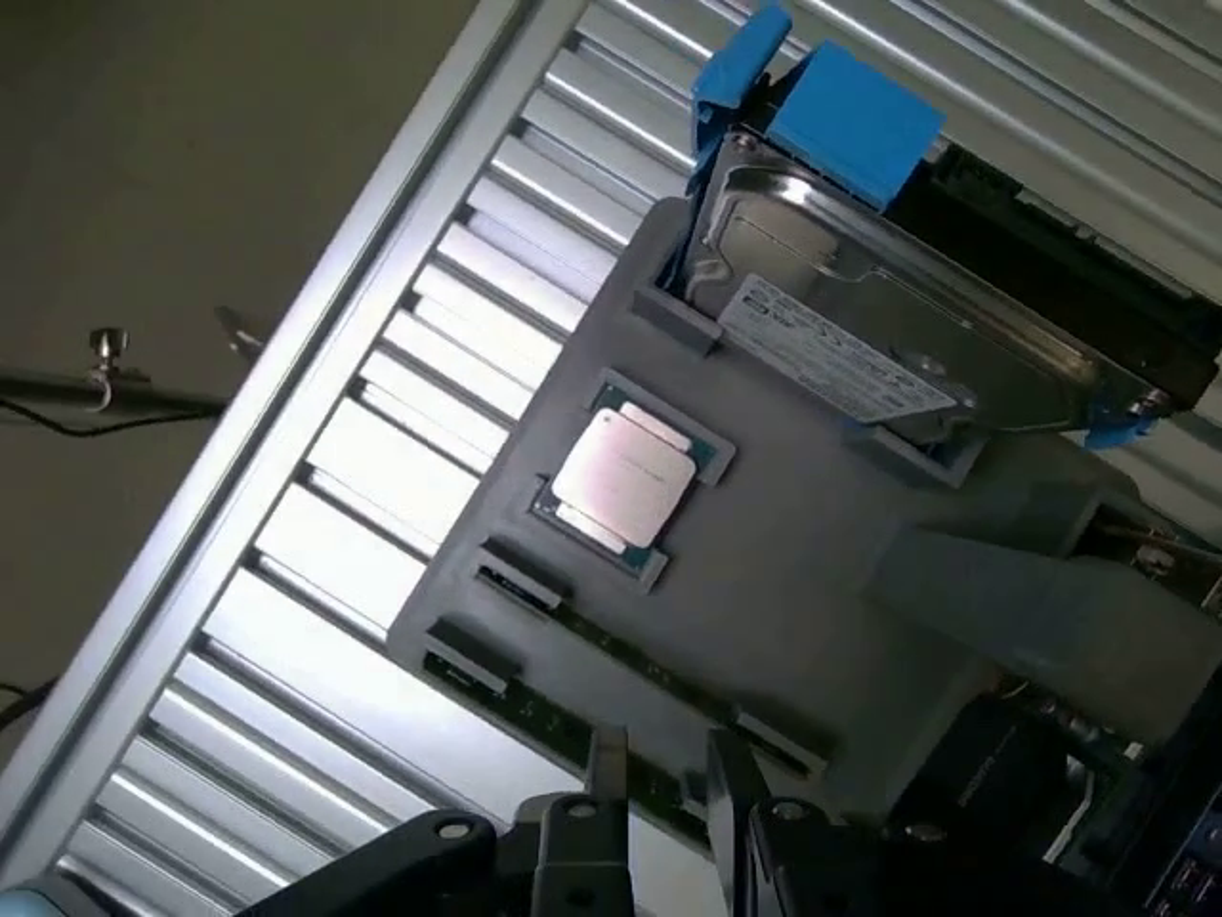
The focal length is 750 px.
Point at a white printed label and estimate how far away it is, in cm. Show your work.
Position in the image: (783, 333)
Opposite edges: (732, 300), (912, 413)
Size in the image = sqrt((912 - 732)**2 + (413 - 300)**2) = 213 px
Physical size ~ 6.1 cm
Distance from the camera = focal length * physical size / size in the image = 750 * 6.1 / 213 = 21.5 cm
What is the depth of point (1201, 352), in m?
0.136
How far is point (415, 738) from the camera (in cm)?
28.8
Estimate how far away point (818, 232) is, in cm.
14.8
